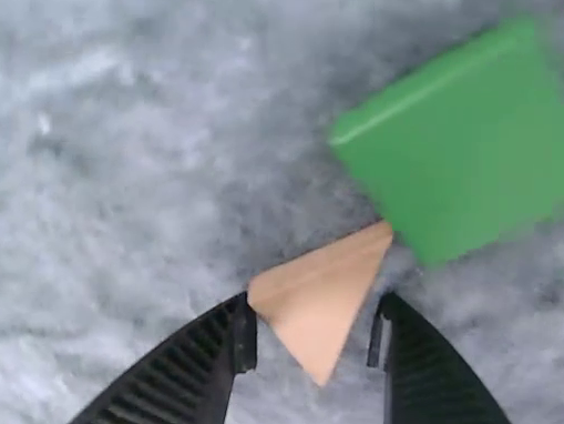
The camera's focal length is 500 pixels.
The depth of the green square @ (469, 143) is 85 millimetres.
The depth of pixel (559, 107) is 80 millimetres.
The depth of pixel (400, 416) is 86 millimetres.
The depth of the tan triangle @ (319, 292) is 105 millimetres.
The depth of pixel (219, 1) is 83 millimetres.
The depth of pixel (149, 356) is 99 millimetres.
